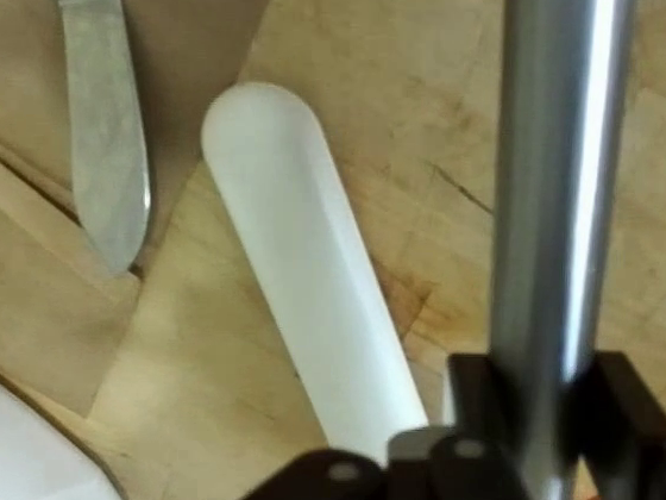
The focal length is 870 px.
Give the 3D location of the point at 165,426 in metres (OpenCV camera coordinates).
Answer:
(-0.053, 0.057, 0.279)

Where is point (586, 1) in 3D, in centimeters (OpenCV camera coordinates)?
(3.7, -3.5, 12.7)

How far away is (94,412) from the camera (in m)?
0.287

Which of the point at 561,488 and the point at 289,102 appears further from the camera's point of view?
the point at 289,102

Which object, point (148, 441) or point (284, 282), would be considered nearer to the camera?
point (284, 282)

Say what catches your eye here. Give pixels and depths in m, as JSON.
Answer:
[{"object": "white-handled utensil", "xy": [318, 269], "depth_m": 0.211}, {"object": "serving spoon", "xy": [559, 174], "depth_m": 0.138}]

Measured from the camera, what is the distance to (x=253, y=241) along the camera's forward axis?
0.214 m

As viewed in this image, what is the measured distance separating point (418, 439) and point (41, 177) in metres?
0.150

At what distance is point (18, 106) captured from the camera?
0.768 feet

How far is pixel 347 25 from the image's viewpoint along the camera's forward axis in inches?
7.59

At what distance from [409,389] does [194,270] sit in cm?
6.7

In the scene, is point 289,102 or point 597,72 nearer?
point 597,72

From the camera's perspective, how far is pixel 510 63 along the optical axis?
0.451 feet

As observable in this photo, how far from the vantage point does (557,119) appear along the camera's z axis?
0.134m

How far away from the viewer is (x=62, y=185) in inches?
9.58

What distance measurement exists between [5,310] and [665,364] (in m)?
0.196

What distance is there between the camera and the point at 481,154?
196 millimetres

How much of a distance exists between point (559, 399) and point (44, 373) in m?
0.189
